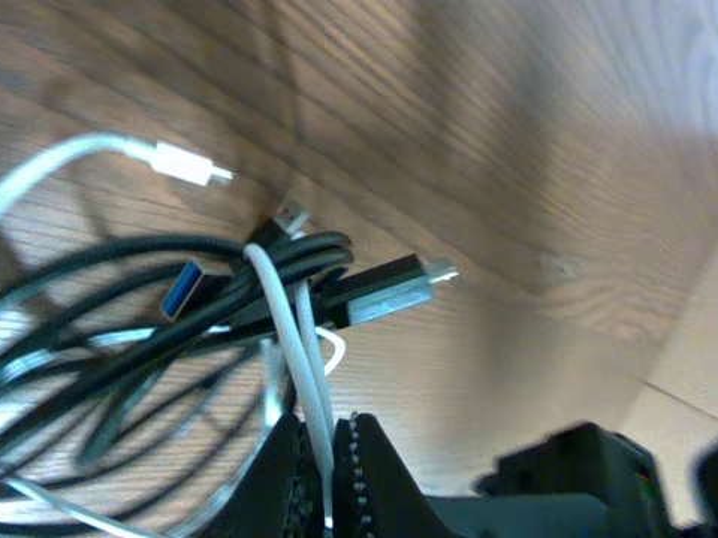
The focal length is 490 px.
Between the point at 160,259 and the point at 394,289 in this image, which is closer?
the point at 394,289

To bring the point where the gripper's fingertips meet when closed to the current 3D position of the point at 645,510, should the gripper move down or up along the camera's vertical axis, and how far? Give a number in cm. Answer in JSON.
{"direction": "down", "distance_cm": 3.0}

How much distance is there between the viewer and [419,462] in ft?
1.309

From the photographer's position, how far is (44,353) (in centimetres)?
16.9

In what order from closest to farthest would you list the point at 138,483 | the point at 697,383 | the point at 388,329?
1. the point at 138,483
2. the point at 388,329
3. the point at 697,383

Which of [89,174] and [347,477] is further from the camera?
[89,174]

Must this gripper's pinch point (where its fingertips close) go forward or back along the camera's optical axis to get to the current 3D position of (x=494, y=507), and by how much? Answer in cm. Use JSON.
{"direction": "forward", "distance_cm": 2.0}

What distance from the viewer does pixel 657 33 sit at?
0.399 meters

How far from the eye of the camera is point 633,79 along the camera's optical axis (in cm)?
40.1

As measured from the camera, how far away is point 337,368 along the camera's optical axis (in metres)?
0.286

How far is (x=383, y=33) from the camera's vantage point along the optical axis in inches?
8.75

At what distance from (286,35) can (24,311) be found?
5.60 inches

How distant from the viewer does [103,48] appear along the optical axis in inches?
5.92

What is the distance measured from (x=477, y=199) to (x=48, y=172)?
0.799 feet

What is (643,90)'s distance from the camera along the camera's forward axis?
0.420m

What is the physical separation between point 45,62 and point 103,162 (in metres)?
0.035

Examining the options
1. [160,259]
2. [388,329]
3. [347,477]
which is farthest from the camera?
[388,329]

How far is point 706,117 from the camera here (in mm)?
544

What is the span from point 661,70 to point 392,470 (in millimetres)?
480

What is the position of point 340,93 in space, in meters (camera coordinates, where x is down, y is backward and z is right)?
(-0.079, -0.218, -0.009)

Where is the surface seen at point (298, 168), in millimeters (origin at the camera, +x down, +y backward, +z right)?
(-45, -217, -28)

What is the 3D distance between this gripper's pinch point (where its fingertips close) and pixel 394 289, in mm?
79

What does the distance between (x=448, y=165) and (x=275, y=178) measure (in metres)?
0.117

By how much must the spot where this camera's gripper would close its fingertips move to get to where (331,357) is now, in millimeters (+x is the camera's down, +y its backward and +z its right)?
(17, -183, -9)

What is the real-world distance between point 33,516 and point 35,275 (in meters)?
0.099

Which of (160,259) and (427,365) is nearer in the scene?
(160,259)

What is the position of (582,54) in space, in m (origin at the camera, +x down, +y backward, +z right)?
(-0.146, -0.338, 0.151)
